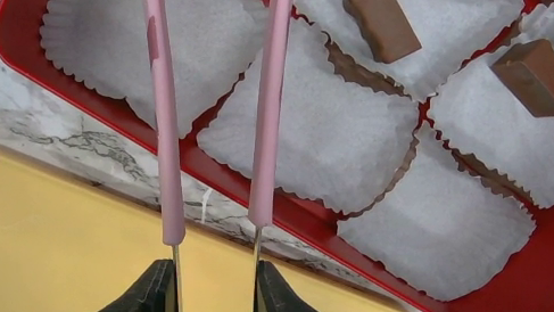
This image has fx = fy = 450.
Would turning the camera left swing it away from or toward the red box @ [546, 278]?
away from
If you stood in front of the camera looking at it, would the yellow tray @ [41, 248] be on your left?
no
